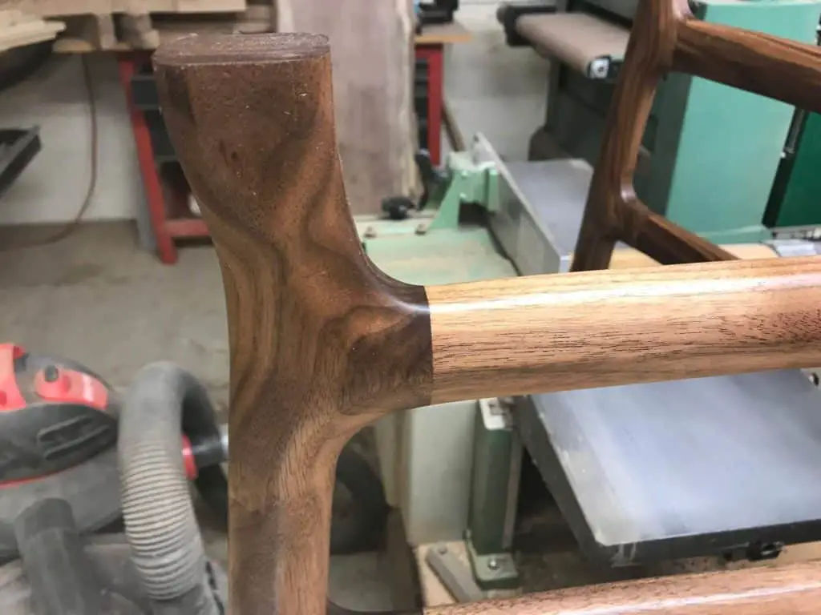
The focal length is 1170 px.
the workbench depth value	4.94 m
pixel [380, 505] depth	3.45 m
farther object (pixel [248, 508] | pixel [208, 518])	Pixel [208, 518]
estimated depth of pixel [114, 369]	4.21 m
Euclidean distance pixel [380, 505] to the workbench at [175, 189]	2.06 m
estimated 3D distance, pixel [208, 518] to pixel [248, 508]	1.52 m
